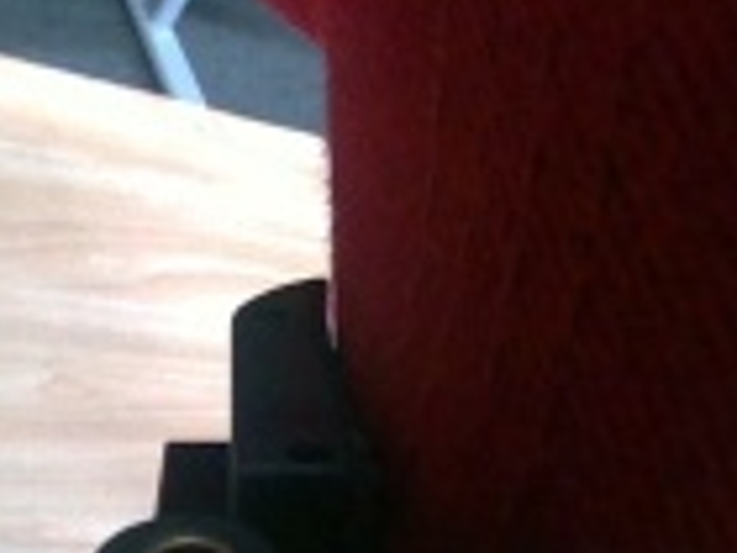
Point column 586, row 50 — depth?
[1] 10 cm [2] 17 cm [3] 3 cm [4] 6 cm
4

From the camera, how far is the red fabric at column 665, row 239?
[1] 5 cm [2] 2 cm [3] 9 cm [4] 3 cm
1

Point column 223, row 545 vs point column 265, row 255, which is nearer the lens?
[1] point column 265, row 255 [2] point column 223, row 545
2

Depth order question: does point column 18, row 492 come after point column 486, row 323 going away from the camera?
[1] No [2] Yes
2

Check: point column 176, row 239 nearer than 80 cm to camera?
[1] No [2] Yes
2

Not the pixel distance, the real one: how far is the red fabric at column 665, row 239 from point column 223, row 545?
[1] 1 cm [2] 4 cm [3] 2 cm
2

